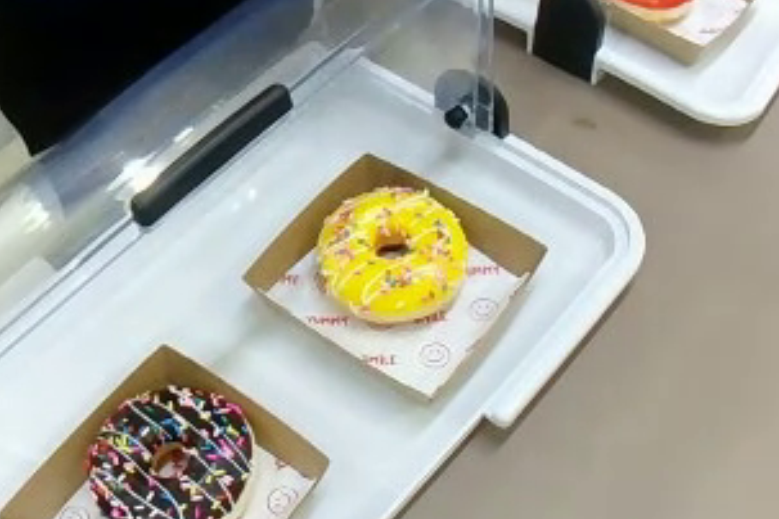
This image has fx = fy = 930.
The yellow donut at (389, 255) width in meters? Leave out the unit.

0.092

